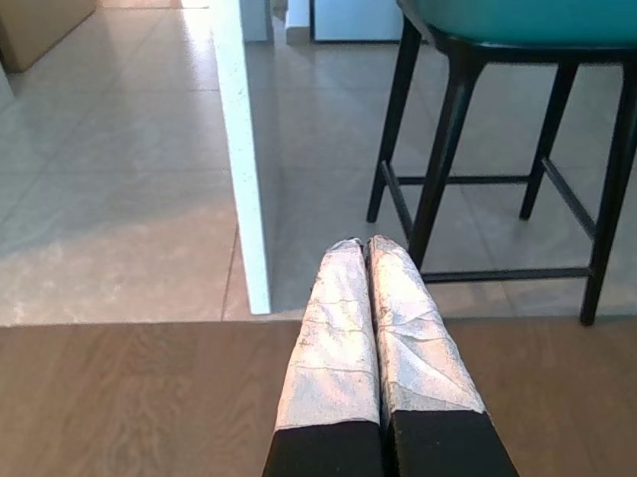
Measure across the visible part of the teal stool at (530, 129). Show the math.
Physical span ≈ 46.3 cm
Edge pixels: (391, 92), (634, 157)
Span in pixels = √((634 − 391)² + (157 − 92)²) = 252 px
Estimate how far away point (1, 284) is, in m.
1.106
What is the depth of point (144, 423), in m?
0.855
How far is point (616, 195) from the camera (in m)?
0.852
